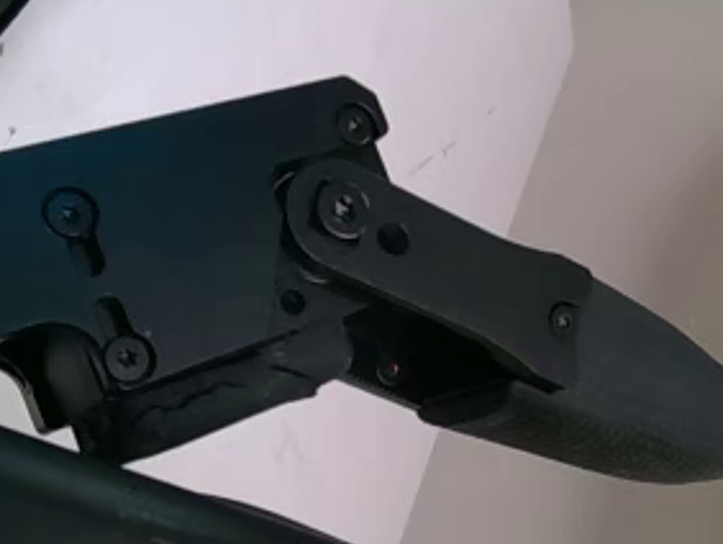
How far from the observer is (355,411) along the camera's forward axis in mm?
644

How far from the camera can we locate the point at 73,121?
0.364m

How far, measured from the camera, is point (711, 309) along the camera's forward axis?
1.092m

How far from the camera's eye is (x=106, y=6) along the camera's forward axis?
0.373 metres

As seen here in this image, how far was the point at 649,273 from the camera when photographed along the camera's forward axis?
3.705 feet

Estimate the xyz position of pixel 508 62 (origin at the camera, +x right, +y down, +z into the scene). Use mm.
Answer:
(120, -168, 822)

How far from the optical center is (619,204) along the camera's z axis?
3.881 feet

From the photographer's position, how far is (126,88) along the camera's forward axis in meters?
0.390

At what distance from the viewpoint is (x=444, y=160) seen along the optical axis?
28.25 inches

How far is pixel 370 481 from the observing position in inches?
26.85
